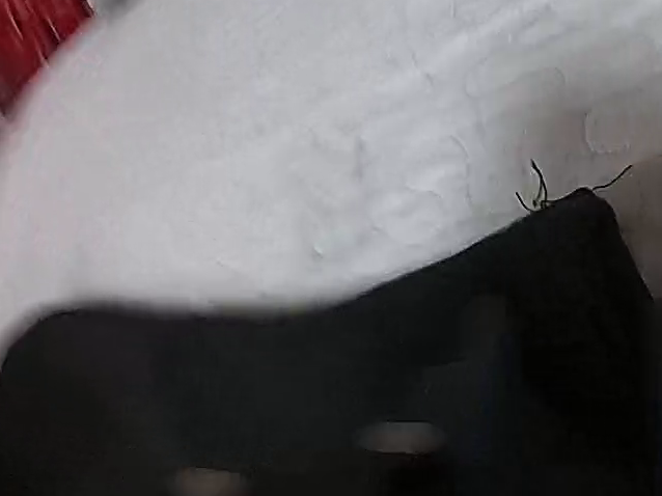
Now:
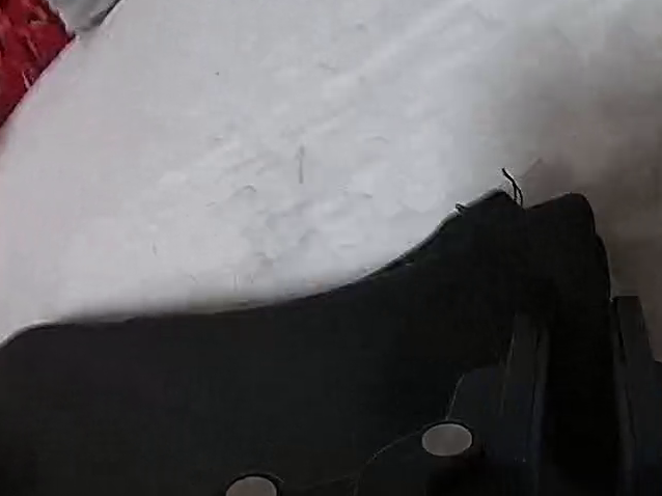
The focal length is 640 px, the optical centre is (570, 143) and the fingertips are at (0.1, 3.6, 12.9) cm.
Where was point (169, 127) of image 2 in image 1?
[202, 114]
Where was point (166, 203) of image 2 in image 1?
[198, 192]
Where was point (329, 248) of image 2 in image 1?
[393, 246]
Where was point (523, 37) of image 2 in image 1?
[607, 42]
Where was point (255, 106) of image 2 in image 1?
[303, 97]
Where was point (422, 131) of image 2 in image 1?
[496, 131]
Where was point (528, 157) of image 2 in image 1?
[616, 163]
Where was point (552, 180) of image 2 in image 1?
[638, 188]
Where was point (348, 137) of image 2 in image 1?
[411, 133]
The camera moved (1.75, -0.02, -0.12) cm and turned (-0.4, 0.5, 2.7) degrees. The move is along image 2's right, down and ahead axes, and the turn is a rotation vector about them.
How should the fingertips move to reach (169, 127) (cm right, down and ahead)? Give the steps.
In image 1: (202, 114)
Lens distortion: too large to triangulate
Estimated depth ≈ 24.1 cm
Right of the camera ≈ -17.6 cm
Down from the camera ≈ -0.7 cm
Offset = (right, down, depth) - fingertips = (-17.6, -0.7, 24.1) - (0.1, 3.6, 12.9) = (-17.7, -4.3, 11.2) cm
Between the fingers? no
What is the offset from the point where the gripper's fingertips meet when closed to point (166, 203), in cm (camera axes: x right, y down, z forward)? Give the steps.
In image 1: (198, 192)
Lens distortion: too large to triangulate
Estimated depth ≈ 21.7 cm
Right of the camera ≈ -16.1 cm
Down from the camera ≈ 2.4 cm
Offset = (right, down, depth) - fingertips = (-16.1, 2.4, 21.7) - (0.1, 3.6, 12.9) = (-16.2, -1.2, 8.8) cm
Between the fingers? no
